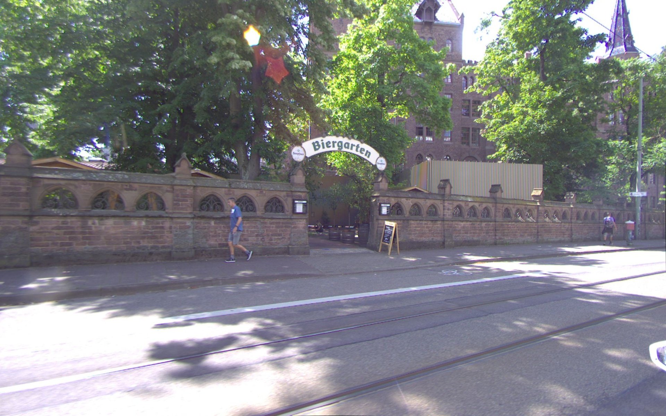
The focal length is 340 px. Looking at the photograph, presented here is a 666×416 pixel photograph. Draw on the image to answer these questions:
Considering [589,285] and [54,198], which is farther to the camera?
[54,198]

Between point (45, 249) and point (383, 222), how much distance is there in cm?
975

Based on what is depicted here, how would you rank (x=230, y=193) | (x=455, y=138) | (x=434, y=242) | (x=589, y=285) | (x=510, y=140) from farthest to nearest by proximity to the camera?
(x=455, y=138)
(x=510, y=140)
(x=434, y=242)
(x=230, y=193)
(x=589, y=285)

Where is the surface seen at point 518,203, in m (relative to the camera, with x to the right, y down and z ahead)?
(9.43, -0.36, 17.60)

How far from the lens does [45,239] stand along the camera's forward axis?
26.4 feet

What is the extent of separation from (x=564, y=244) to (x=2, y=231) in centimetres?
2133

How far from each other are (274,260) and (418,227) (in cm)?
694

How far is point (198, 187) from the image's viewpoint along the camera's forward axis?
9.81m

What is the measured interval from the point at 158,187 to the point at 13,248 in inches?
127

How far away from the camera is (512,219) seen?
17336mm

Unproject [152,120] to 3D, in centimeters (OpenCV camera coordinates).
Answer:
(-742, -351, 1385)

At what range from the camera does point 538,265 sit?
10.5 m

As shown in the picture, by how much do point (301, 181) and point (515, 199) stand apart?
12086mm

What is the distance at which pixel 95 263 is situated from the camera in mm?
8287

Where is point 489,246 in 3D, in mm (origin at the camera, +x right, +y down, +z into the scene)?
(6724, 1522, 14902)

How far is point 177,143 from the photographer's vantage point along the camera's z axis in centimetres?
1491

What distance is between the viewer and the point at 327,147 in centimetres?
1209

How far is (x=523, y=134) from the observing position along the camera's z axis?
2229 cm

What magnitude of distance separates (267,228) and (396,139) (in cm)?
803

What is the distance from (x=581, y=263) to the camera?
35.8ft

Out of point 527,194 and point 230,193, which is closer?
point 230,193

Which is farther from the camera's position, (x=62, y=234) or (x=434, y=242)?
(x=434, y=242)

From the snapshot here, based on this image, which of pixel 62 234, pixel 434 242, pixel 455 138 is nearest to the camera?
pixel 62 234
